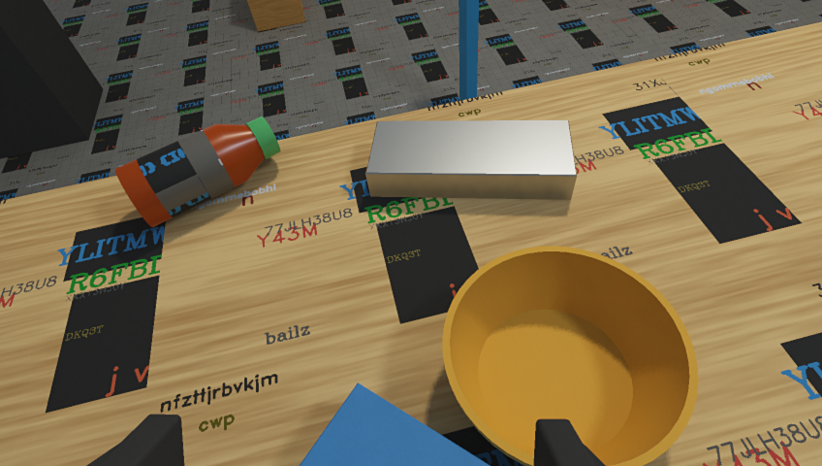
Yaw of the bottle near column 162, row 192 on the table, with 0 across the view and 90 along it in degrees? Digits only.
34
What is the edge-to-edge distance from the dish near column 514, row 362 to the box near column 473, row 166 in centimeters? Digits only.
7.2
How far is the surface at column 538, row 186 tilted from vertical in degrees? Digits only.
0
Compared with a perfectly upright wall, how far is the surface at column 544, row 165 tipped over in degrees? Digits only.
90
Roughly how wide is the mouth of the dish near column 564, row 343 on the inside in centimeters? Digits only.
11.0
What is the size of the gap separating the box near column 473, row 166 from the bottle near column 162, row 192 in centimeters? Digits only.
7.2
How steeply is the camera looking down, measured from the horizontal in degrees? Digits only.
51
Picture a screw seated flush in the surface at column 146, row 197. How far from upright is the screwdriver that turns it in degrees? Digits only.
60
